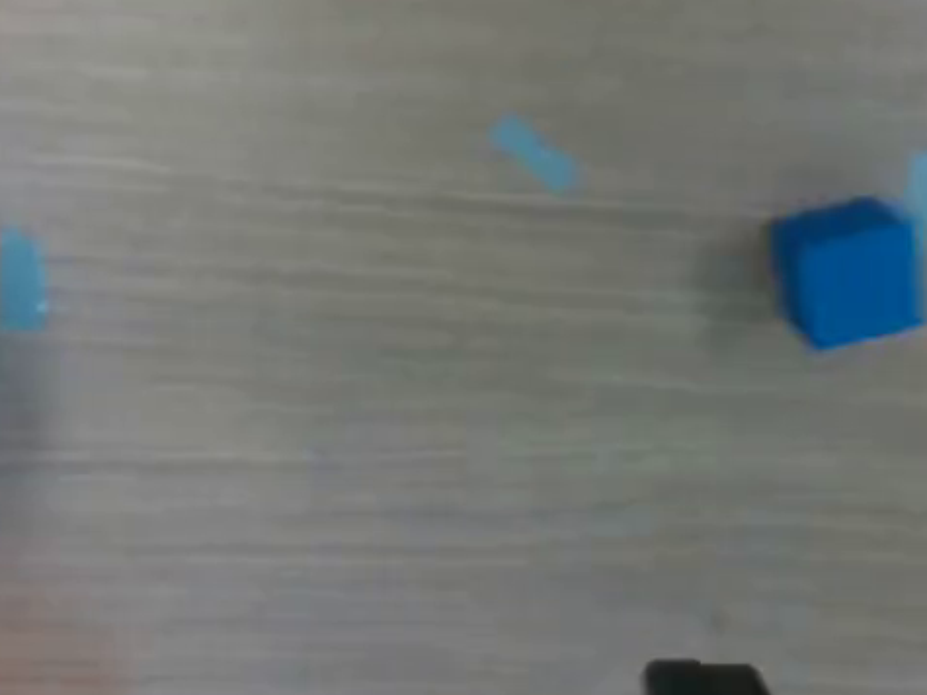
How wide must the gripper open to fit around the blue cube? 3.1 cm
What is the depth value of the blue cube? 26.2 cm
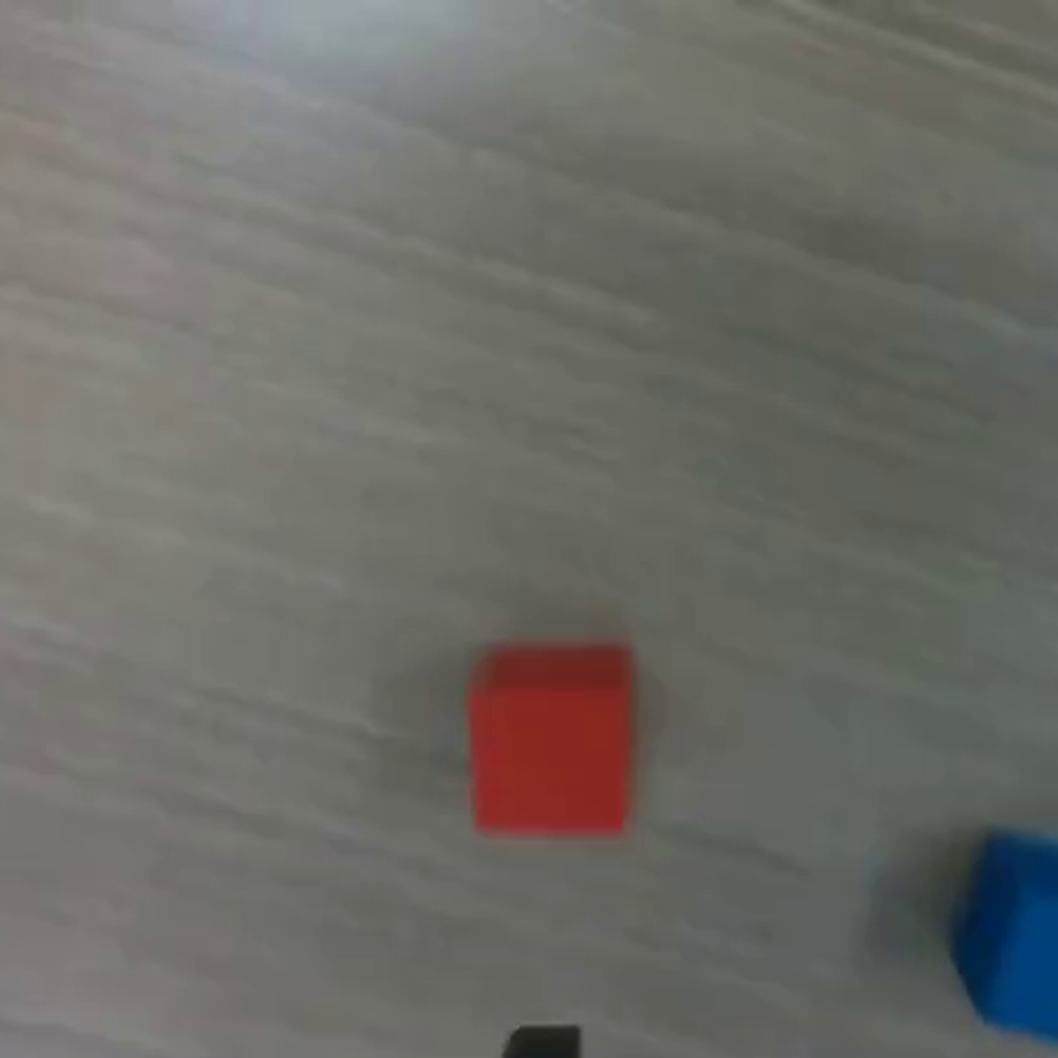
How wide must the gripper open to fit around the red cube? 2.6 cm
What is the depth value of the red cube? 23.3 cm
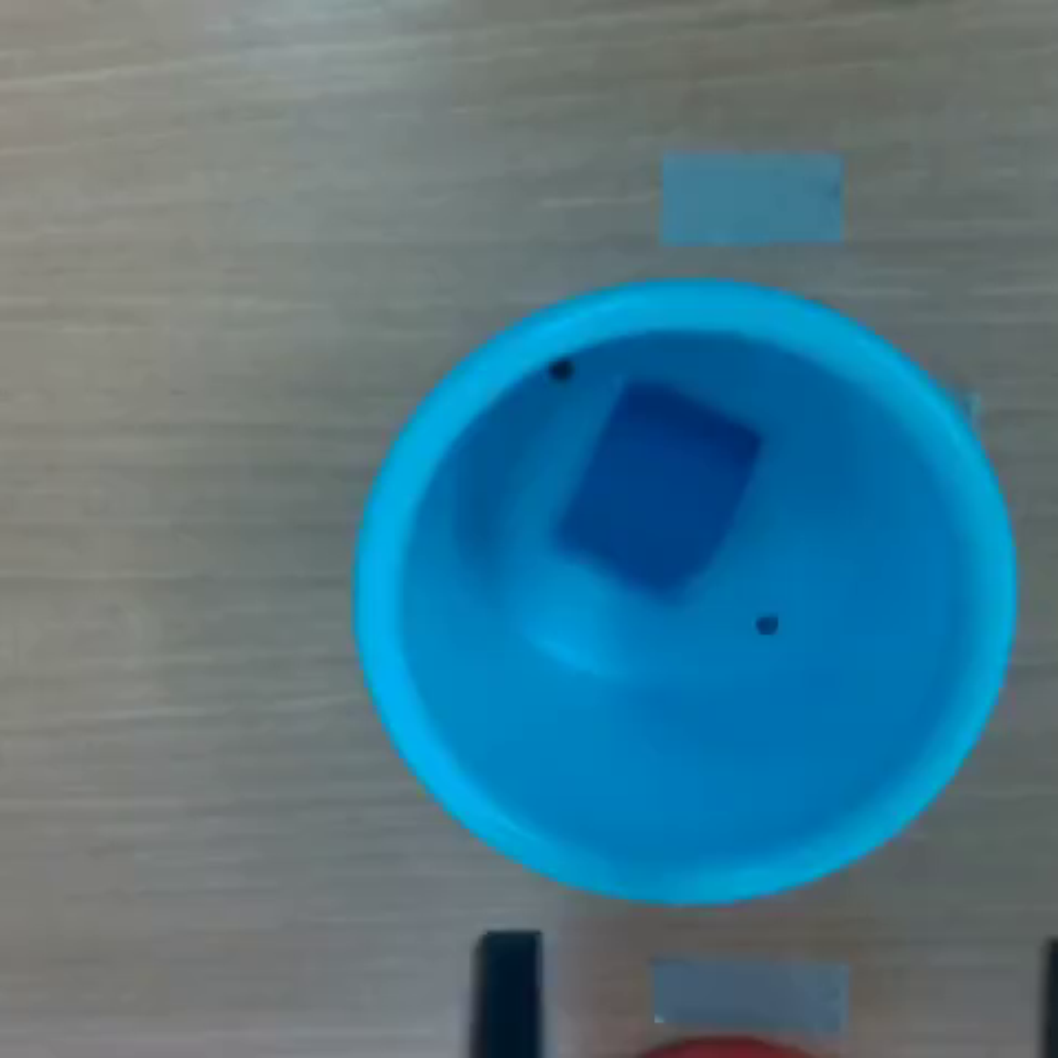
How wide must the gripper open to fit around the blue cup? 9.9 cm
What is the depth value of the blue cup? 27.1 cm
